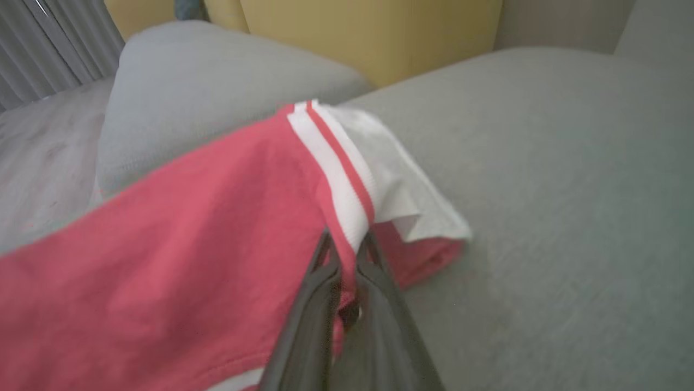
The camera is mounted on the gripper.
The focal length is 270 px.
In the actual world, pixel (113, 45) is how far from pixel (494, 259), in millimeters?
3782 mm
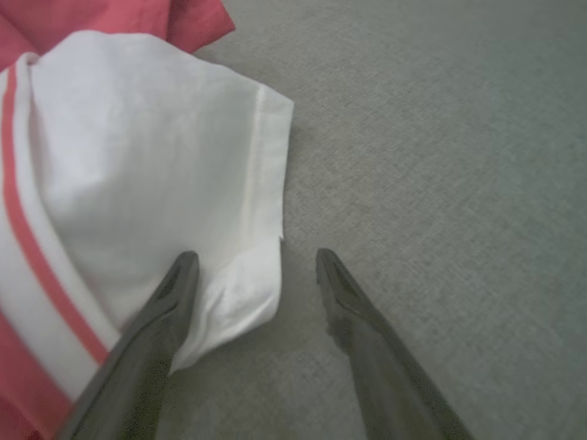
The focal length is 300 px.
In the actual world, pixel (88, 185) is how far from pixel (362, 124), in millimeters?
130 mm
